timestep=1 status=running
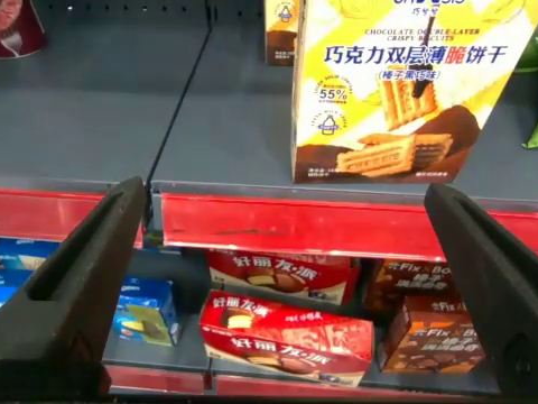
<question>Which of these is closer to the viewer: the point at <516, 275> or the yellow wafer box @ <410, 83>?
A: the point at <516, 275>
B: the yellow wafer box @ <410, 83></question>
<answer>A</answer>
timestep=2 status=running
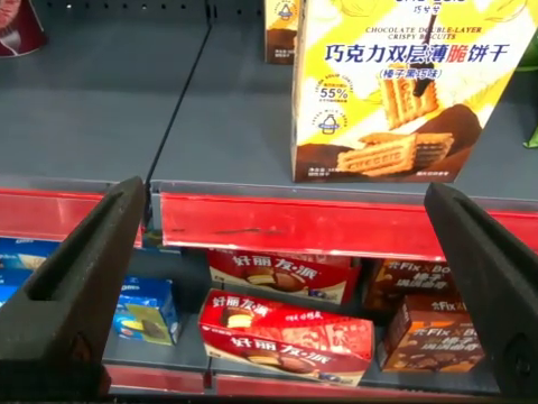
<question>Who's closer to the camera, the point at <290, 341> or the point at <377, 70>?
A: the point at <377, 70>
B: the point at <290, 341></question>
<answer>A</answer>
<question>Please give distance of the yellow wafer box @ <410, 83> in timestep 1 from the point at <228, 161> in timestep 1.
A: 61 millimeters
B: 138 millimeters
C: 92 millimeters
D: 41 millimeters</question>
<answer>B</answer>
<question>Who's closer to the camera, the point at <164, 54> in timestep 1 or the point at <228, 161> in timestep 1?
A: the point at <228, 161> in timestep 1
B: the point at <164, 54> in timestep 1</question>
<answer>A</answer>
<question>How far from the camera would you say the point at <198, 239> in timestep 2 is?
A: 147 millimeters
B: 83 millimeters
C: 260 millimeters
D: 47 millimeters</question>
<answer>C</answer>
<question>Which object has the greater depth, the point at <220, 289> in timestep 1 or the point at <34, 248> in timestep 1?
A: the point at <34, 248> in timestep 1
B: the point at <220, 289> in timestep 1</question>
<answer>B</answer>
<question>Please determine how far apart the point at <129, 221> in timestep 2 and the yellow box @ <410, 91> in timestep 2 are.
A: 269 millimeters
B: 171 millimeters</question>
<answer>B</answer>
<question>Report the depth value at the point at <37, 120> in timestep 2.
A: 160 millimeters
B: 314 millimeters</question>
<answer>B</answer>
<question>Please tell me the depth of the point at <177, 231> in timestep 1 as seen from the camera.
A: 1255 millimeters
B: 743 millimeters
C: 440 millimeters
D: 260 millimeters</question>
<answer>D</answer>
